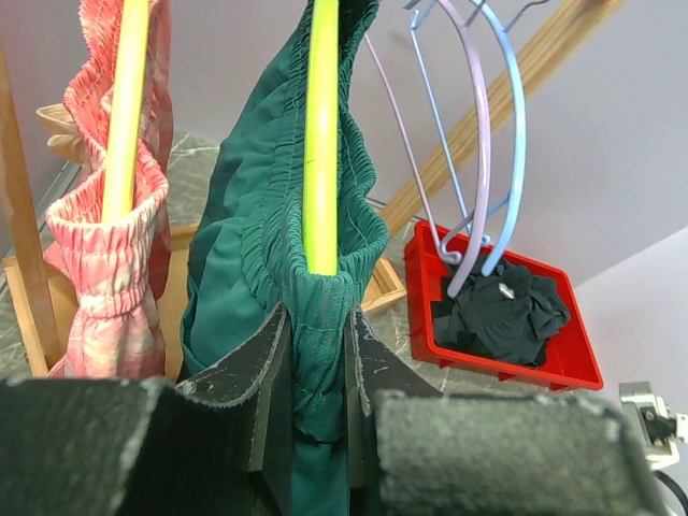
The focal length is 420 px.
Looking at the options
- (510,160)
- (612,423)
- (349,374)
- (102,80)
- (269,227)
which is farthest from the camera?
(510,160)

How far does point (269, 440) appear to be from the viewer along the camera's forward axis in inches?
2.82

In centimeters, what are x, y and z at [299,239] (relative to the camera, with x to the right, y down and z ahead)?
(-1.3, -0.7, 13.1)

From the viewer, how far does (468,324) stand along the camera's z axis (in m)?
0.814

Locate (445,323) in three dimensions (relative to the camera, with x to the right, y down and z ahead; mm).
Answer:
(199, 120, 814)

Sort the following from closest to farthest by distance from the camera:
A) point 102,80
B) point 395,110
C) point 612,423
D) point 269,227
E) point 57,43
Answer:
point 612,423 → point 269,227 → point 102,80 → point 57,43 → point 395,110

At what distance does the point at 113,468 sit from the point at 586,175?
98.0 centimetres

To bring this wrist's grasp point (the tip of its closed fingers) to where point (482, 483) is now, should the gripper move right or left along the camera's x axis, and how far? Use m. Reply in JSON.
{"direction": "right", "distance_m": 0.016}

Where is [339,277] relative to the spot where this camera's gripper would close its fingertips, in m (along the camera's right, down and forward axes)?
(0.005, -0.013, -0.024)

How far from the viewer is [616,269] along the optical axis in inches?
40.76

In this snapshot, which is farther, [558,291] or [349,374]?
[558,291]

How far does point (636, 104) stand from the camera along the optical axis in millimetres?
714

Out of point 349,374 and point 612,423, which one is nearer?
point 612,423

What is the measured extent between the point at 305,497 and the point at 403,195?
0.597 m

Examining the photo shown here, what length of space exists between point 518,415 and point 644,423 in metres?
0.364

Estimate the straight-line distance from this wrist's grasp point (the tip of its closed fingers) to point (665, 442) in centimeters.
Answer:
30.3

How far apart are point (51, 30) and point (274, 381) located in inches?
27.02

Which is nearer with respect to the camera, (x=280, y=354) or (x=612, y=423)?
(x=612, y=423)

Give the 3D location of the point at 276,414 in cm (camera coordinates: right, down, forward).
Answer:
(-1.3, 3.0, 8.2)

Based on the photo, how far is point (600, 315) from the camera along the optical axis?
3.392ft

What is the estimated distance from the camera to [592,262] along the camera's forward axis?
1.055 meters

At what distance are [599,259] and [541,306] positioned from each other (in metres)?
0.313

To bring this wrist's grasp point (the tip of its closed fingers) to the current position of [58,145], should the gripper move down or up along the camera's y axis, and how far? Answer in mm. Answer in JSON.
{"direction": "up", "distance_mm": 98}

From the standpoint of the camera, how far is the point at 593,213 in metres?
0.923

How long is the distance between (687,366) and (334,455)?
0.988 meters

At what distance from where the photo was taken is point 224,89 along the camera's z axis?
753mm

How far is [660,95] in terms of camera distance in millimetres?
696
